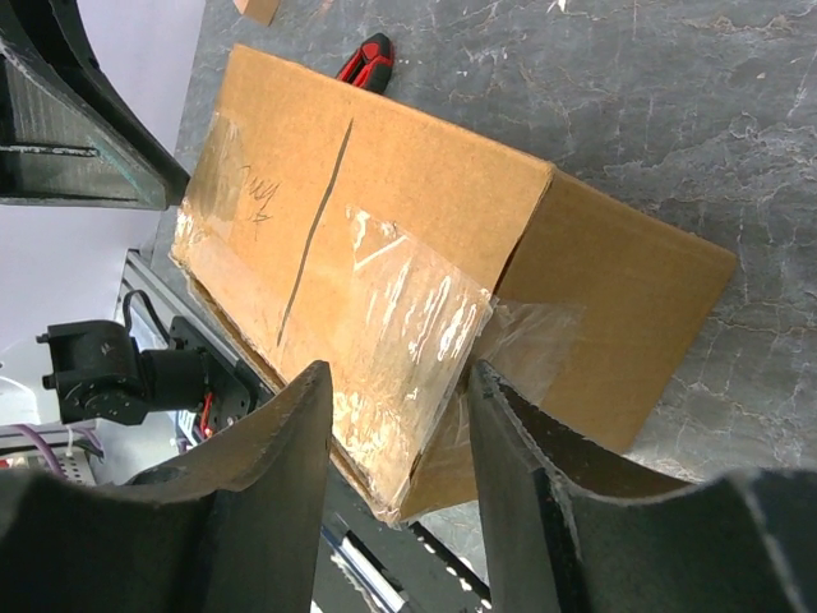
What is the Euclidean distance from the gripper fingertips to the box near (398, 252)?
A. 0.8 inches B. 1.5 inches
B.
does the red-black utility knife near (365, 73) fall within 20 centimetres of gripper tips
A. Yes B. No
B.
